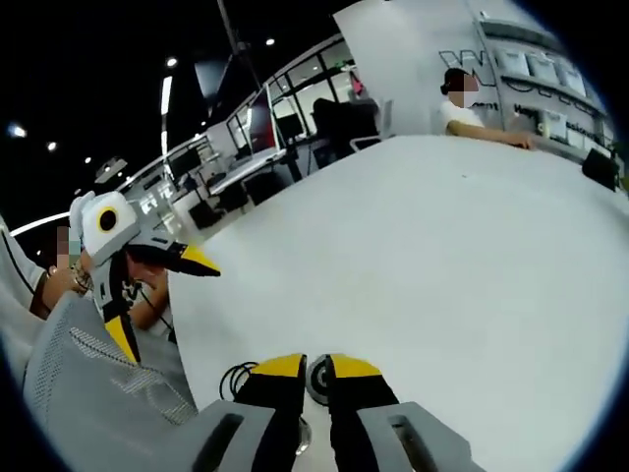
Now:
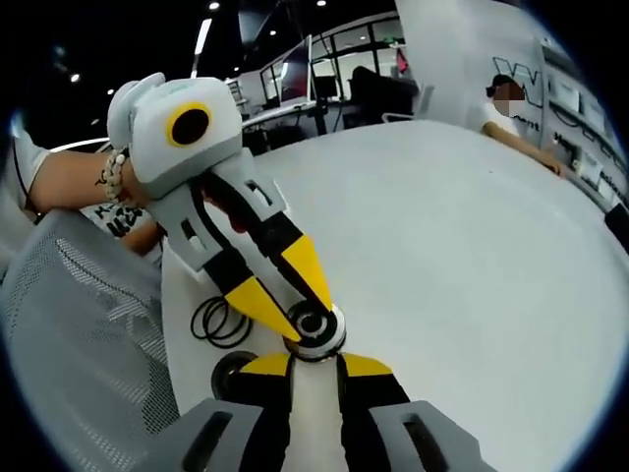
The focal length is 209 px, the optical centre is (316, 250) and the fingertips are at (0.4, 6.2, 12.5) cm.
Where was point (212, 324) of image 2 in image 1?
[238, 385]
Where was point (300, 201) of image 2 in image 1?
[289, 248]
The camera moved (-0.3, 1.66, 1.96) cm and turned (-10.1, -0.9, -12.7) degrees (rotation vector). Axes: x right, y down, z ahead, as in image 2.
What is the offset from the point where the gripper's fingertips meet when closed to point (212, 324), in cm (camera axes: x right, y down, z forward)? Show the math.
Same point in image 1: (238, 385)
Lens distortion: too large to triangulate
Depth by eye: about 15.5 cm
Right of the camera: about -8.9 cm
Down from the camera: about 6.4 cm
From the fingertips = (right, down, depth) - fingertips = (-8.9, 6.4, 15.5) - (0.4, 6.2, 12.5) = (-9.3, 0.2, 3.0) cm
Between the fingers? no
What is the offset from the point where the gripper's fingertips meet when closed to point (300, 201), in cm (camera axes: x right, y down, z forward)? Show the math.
Same point in image 1: (289, 248)
Lens distortion: too large to triangulate
Depth by eye: about 28.2 cm
Right of the camera: about -2.2 cm
Down from the camera: about -6.9 cm
From the fingertips = (right, down, depth) - fingertips = (-2.2, -6.9, 28.2) - (0.4, 6.2, 12.5) = (-2.6, -13.1, 15.7) cm
Between the fingers? no
